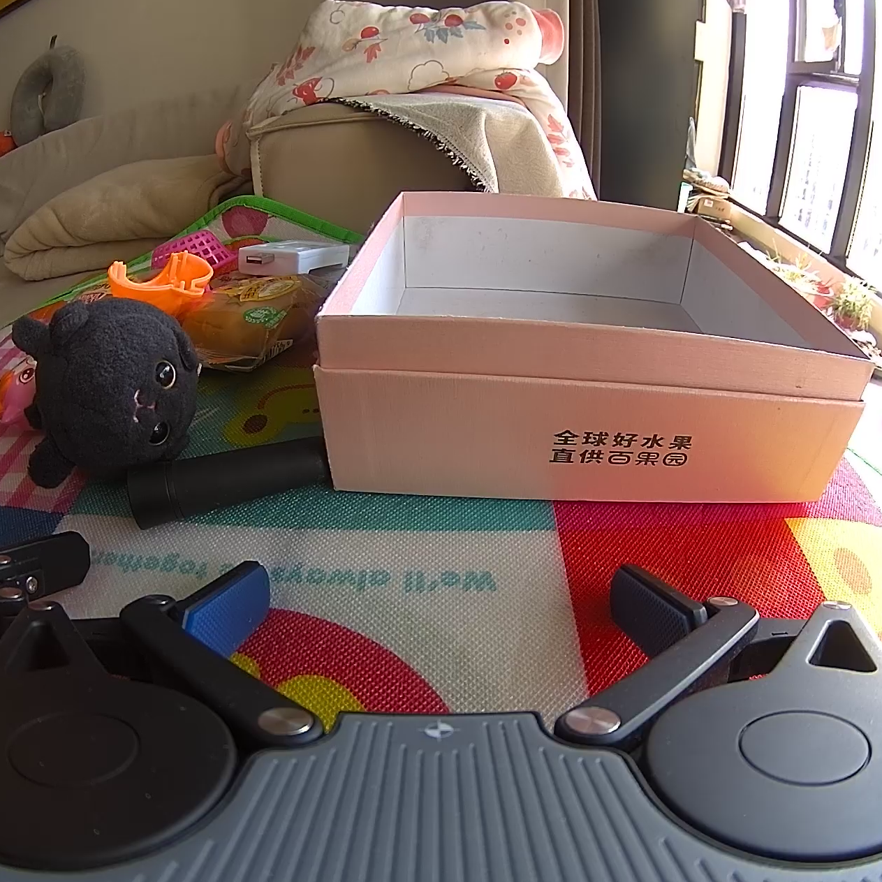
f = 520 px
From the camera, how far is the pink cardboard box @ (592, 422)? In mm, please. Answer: Approx. 158 mm
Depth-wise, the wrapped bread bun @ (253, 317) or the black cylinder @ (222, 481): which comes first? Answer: The black cylinder
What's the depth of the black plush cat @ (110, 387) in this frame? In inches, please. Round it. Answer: Approx. 6 in
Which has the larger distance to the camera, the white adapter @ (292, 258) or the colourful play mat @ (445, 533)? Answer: The white adapter
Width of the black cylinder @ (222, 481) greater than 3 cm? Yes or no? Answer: No
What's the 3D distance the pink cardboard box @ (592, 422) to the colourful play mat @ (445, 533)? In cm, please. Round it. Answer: Approx. 6 cm
